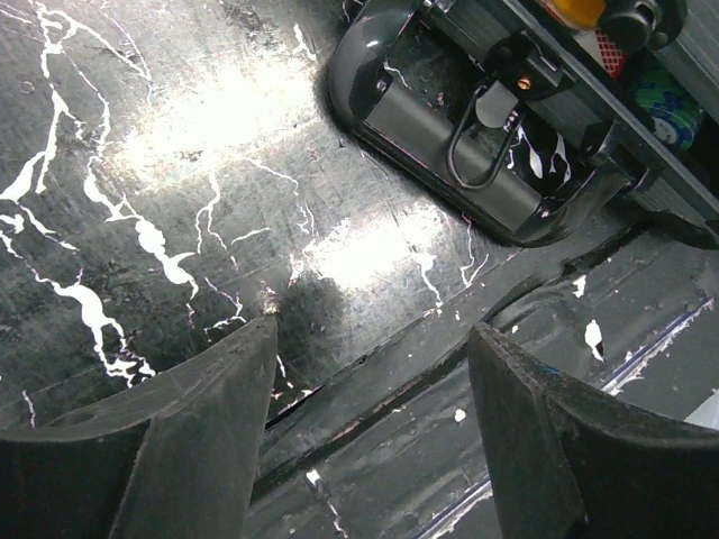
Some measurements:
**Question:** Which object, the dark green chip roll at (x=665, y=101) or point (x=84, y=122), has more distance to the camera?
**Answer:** the dark green chip roll at (x=665, y=101)

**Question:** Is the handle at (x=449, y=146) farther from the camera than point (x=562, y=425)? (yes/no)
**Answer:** yes

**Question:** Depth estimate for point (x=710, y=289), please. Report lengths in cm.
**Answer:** approx. 28.9 cm

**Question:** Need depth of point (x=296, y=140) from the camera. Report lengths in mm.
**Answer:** approx. 207 mm

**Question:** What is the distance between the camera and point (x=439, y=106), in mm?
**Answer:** approx. 226 mm

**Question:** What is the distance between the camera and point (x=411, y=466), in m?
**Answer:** approx. 0.236 m

